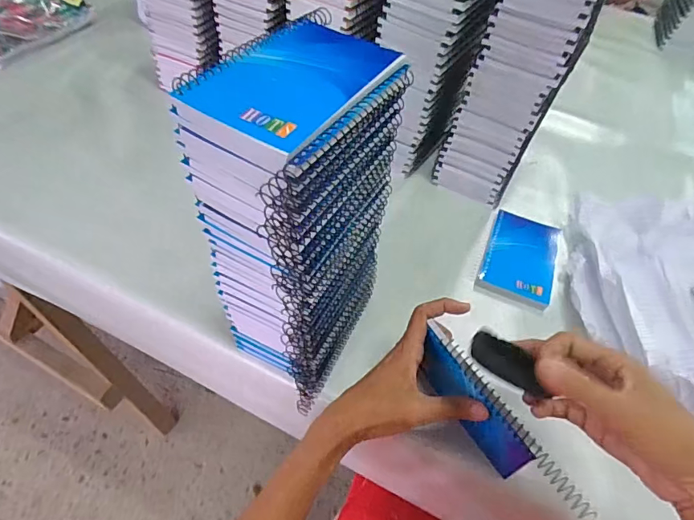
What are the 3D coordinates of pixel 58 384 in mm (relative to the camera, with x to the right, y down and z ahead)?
(-711, 307, 1105)

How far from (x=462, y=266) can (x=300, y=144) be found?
355 millimetres

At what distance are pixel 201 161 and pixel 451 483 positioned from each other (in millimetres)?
370

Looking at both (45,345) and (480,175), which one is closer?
(480,175)

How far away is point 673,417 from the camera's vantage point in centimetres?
28.1

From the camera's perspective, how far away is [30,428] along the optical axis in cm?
106.8

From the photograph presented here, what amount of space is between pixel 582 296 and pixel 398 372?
0.27 m

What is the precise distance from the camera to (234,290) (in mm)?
366

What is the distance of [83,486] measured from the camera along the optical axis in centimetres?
101.6

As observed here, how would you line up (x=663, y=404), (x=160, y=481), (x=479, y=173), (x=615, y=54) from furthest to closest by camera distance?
(x=160, y=481) → (x=615, y=54) → (x=479, y=173) → (x=663, y=404)

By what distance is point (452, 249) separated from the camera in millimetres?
559

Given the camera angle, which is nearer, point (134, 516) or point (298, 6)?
point (298, 6)

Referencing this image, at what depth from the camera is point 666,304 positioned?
0.52 metres

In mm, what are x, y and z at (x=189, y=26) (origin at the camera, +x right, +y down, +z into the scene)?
(-209, -312, 602)

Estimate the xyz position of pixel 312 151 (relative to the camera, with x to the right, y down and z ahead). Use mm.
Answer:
(-19, -58, 242)

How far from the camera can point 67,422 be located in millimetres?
1084

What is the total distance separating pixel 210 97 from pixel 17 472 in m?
1.17

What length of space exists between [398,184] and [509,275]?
194 millimetres

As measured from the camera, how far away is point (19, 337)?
100.1 centimetres

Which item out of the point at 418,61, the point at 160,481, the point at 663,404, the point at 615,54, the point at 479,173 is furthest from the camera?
the point at 160,481

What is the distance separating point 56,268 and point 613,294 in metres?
0.61

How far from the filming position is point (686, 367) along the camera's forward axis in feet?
1.51

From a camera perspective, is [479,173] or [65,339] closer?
[479,173]
